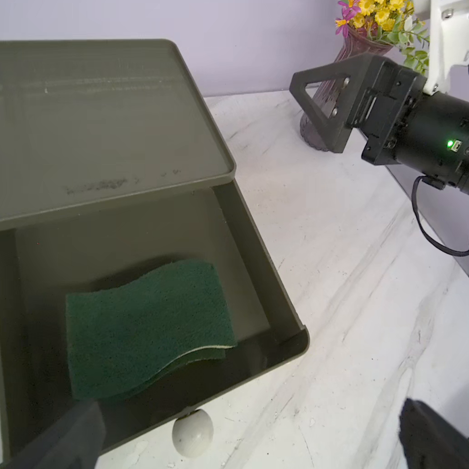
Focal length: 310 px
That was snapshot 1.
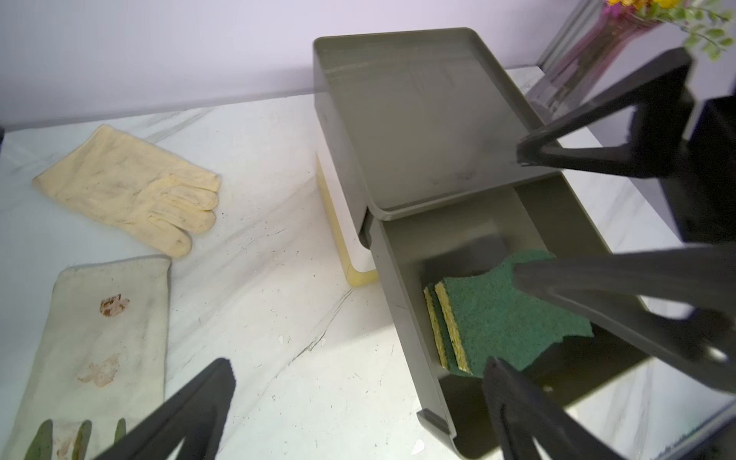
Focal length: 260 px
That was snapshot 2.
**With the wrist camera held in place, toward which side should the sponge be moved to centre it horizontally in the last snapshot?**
left

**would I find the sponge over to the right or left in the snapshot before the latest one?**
left

